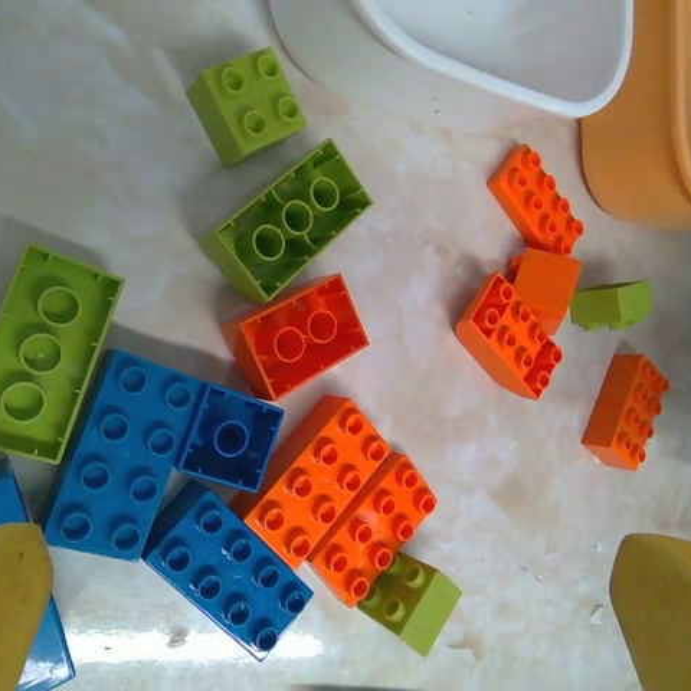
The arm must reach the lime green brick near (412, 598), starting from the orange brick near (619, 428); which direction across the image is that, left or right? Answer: left
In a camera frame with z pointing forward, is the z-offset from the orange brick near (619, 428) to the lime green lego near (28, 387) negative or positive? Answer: negative
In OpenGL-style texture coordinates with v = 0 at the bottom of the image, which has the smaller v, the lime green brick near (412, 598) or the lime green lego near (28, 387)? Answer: the lime green brick
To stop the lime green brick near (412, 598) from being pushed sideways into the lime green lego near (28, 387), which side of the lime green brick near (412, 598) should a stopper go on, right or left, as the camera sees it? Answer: left
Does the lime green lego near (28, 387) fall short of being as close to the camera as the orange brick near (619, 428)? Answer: no
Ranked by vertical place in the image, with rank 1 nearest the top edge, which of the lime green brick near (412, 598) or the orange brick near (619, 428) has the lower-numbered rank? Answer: the orange brick
